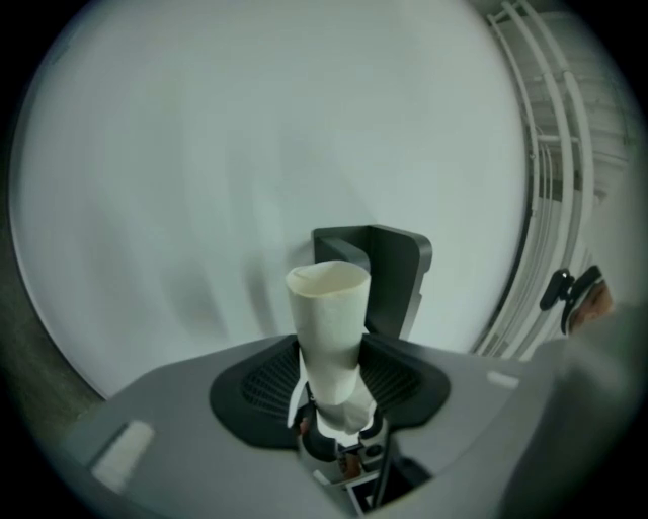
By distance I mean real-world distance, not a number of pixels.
Pixel [373, 197] and pixel [200, 225] sit about 0.21m from each other.
Between pixel [432, 201] and pixel [228, 328], the object deeper in the scene is pixel [432, 201].
From the camera's viewpoint, the farther of pixel [373, 197] and pixel [337, 328] is pixel [373, 197].
As for pixel [235, 297] and pixel [313, 310], the farther away is pixel [235, 297].
